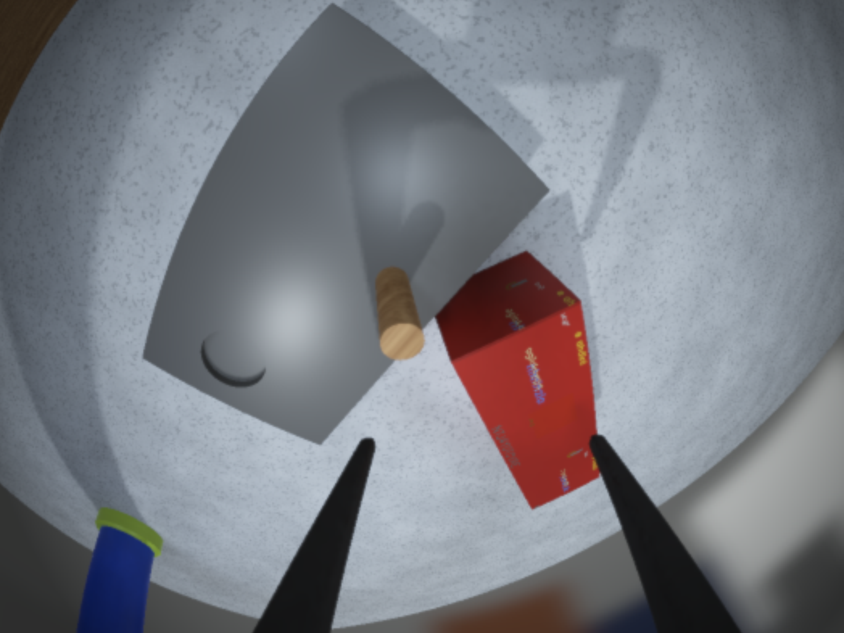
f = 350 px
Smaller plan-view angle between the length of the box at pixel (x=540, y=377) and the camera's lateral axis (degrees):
66°
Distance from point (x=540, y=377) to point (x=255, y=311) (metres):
0.116 metres
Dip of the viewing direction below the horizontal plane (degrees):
58°
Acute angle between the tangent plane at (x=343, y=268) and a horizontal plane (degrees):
0°
